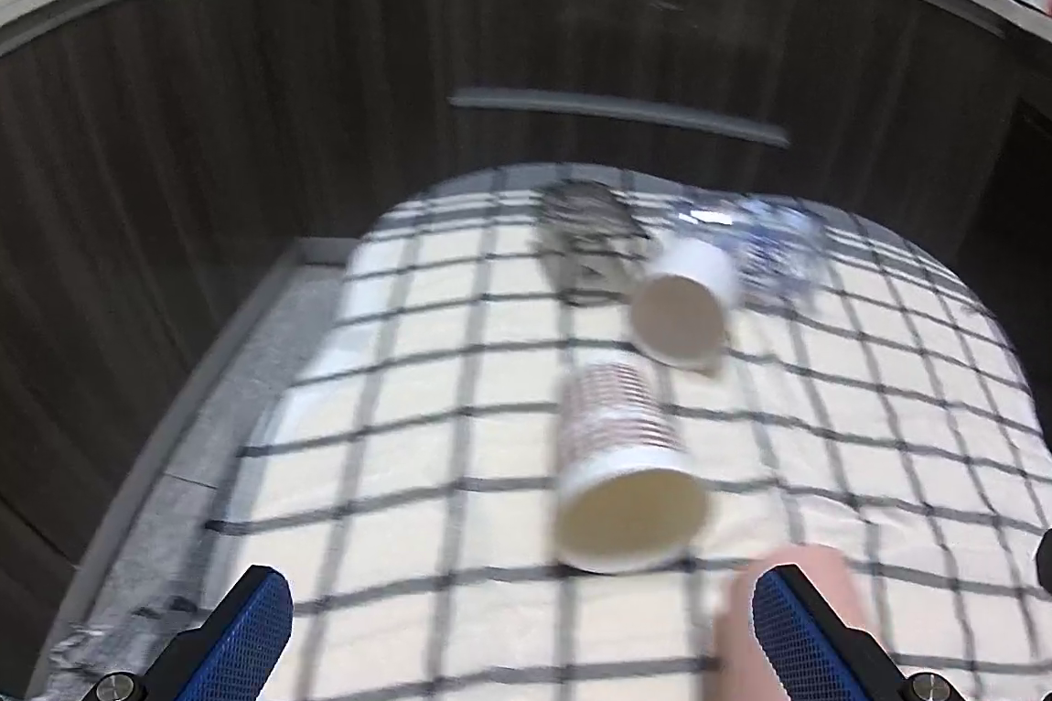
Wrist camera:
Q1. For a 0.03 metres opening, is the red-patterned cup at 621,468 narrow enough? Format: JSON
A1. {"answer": false}

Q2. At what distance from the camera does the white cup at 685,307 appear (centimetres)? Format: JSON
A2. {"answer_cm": 32.3}

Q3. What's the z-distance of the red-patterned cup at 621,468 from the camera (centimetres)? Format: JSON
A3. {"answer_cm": 21.8}

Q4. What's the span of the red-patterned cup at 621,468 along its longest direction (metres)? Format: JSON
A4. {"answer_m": 0.102}

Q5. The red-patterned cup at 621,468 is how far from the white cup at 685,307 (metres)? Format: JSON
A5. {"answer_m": 0.146}

